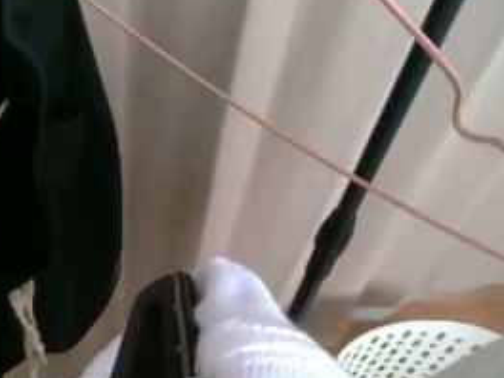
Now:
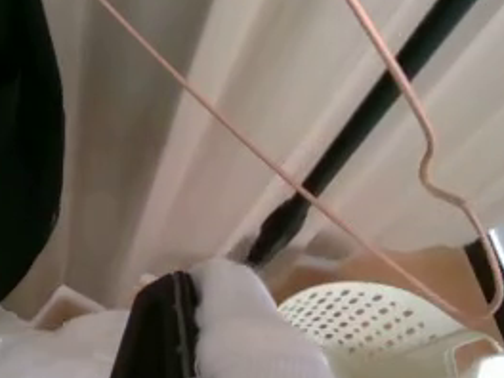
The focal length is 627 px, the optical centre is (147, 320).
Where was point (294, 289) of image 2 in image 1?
[349, 339]
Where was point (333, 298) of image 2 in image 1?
[393, 335]
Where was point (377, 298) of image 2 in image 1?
[438, 331]
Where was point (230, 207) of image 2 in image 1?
[278, 255]
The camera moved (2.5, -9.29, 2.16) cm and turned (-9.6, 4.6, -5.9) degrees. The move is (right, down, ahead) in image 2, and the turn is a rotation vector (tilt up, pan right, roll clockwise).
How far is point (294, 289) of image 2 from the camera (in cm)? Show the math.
In image 1: (349, 339)
Lens distortion: small
Corrected for the turn = (349, 339) rotated by (9.6, -4.6, 5.9) degrees = (298, 252)
Shift in y = 252 − 289 = -37 px
Pixels from centre = 252 − 320 = -68 px
Depth = (focal length × move down − pixels from centre × move ahead) ÷ shift = (627 × (-9.29) − (-68) × 2.16) ÷ (-37) = (-5824.83 − (-146.88)) ÷ (-37) = -5677.95 ÷ (-37) = 153.5 cm
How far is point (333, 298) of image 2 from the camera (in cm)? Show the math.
In image 1: (393, 335)
Lens distortion: small
Corrected for the turn = (393, 335) rotated by (9.6, -4.6, 5.9) degrees = (341, 253)
Shift in y = 253 − 298 = -45 px
Pixels from centre = 253 − 320 = -67 px
Depth = (focal length × move down − pixels from centre × move ahead) ÷ shift = (627 × (-9.29) − (-67) × 2.16) ÷ (-45) = (-5824.83 − (-144.72)) ÷ (-45) = -5680.11 ÷ (-45) = 126.2 cm
